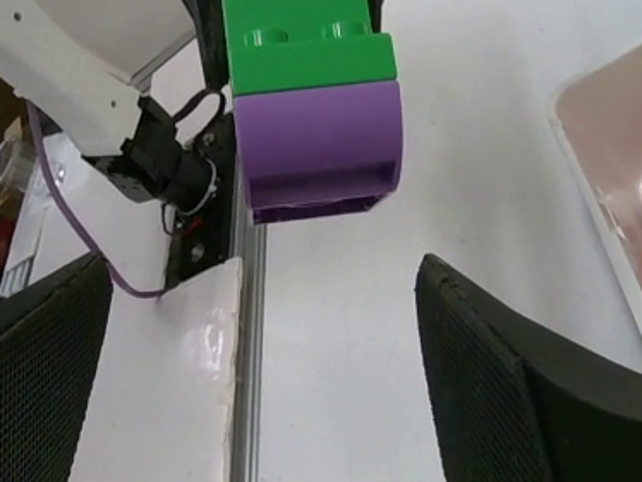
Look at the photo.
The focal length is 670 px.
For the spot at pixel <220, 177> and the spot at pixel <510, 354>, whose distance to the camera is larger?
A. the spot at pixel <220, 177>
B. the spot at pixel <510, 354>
A

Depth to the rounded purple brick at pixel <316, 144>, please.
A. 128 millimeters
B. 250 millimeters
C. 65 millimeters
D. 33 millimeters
A

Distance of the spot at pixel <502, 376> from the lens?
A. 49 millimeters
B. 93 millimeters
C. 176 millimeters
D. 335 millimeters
B

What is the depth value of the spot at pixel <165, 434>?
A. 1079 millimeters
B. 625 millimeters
B

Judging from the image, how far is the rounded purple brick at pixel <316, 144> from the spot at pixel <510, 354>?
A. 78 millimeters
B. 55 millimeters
B

